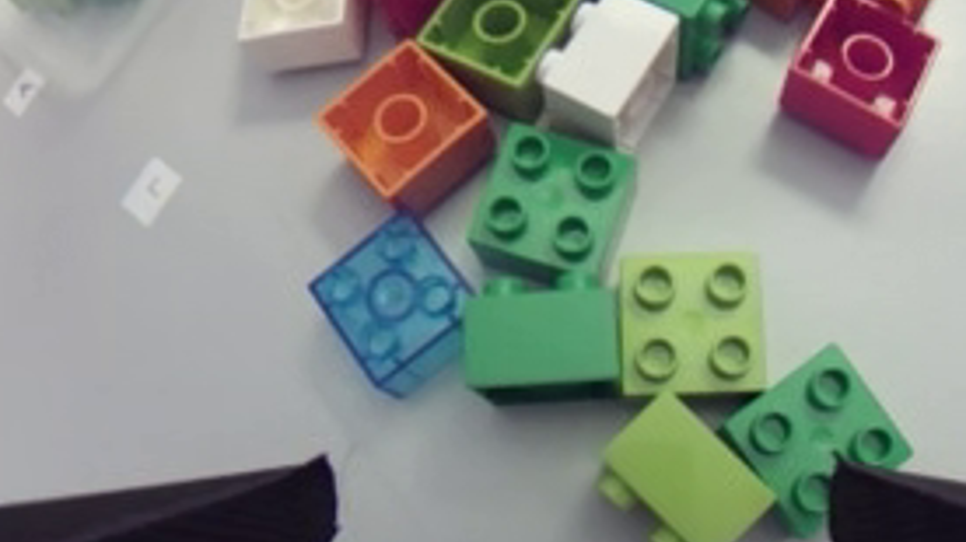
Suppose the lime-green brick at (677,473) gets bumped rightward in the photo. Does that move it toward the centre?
no
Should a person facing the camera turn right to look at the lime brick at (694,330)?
no
